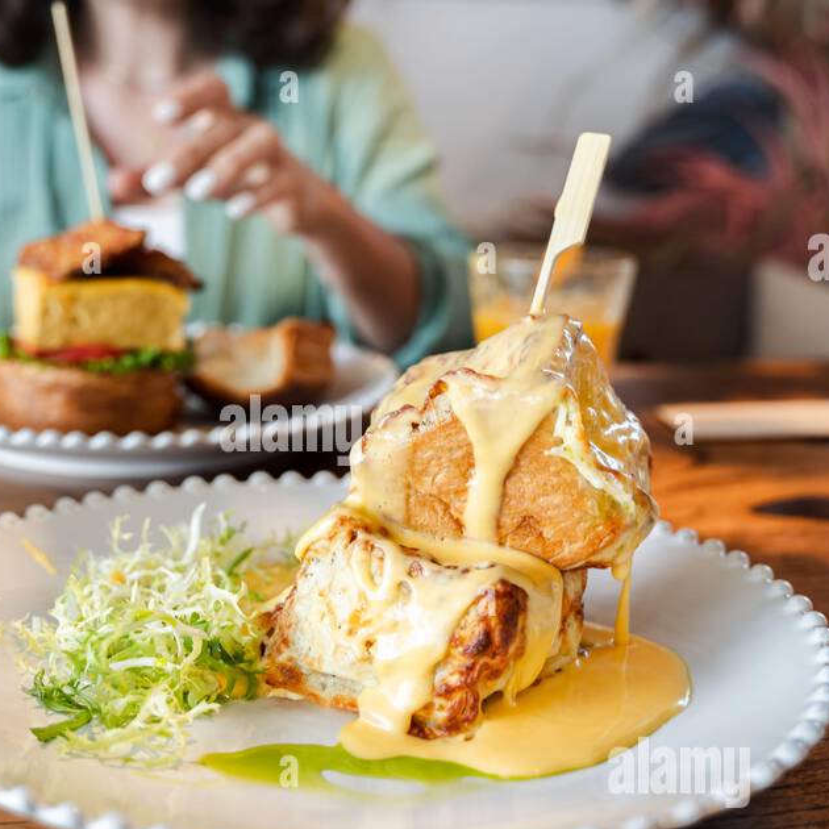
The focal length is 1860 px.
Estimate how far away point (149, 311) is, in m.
0.907
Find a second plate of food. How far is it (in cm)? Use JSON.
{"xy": [107, 454], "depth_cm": 81.1}
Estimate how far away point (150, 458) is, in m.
0.817
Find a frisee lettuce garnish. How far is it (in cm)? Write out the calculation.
Position in the image: (149, 637)
Endpoints: (36, 733), (283, 538)
Apparent size = sqrt((283 - 36)^2 + (733 - 538)^2) = 315 px
Physical size ≈ 9.6 cm
Depth = focal length * physical size / apparent size = 1860 * 9.6 / 315 = 56.7 cm
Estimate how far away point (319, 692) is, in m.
0.557
